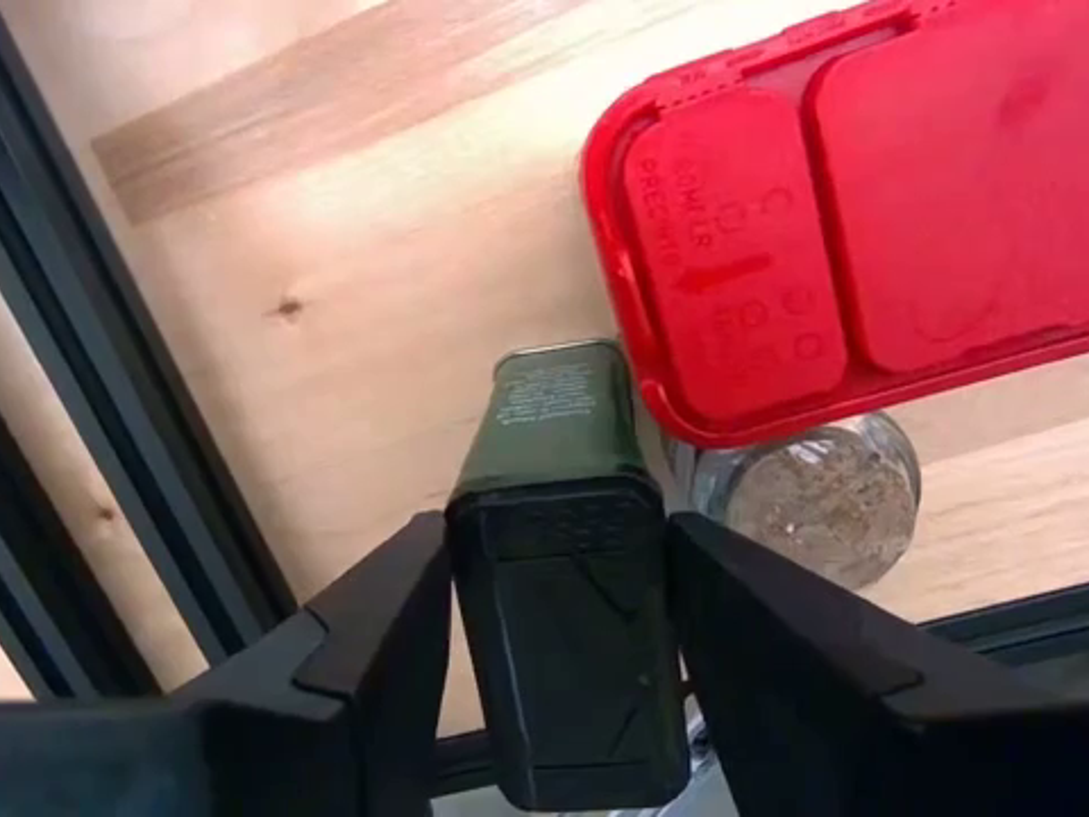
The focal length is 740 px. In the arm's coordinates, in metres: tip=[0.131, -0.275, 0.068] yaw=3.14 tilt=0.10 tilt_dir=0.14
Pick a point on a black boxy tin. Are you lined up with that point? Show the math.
Black boxy tin: at (552, 432)
Going straight down, the gripper lands at: (552, 543)
Error right in the picture ≈ 0.000 m
Error up in the picture ≈ 0.012 m
Picture right, in the arm's axes = (cos(yaw), sin(yaw)) = (cos(3.14), sin(3.14)) = (-1.000, 0.002)
Picture up, in the arm's axes = (-sin(yaw), cos(yaw)) = (-0.002, -1.000)
Move = error right × picture right + error up × picture up = 0.000 × (-1.000, 0.002) + 0.012 × (-0.002, -1.000) = (0.000, -0.012) m
Goal = tip + move = (0.131, -0.275) + (0.000, -0.012) = (0.131, -0.287) m
Distance to move = √(0.000² + (-0.012)²) = 0.012 m
Lined up (within 0.02 m)? 0.012 < 0.02, so yes
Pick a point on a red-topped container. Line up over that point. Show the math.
Red-topped container: at (910, 205)
Going straight down, the gripper lands at: (552, 543)
Error right in the picture ≈ 0.042 m
Error up in the picture ≈ 0.049 m
Picture right, in the arm's axes = (cos(yaw), sin(yaw)) = (cos(3.14), sin(3.14)) = (-1.000, 0.002)
Picture up, in the arm's axes = (-sin(yaw), cos(yaw)) = (-0.002, -1.000)
Move = error right × picture right + error up × picture up = 0.042 × (-1.000, 0.002) + 0.049 × (-0.002, -1.000) = (-0.042, -0.049) m
Goal = tip + move = (0.131, -0.275) + (-0.042, -0.049) = (0.089, -0.324) m
Distance to move = √((-0.042)² + (-0.049)²) = 0.065 m
Already lined up (within 0.02 m)? 0.065 ≥ 0.02, so no
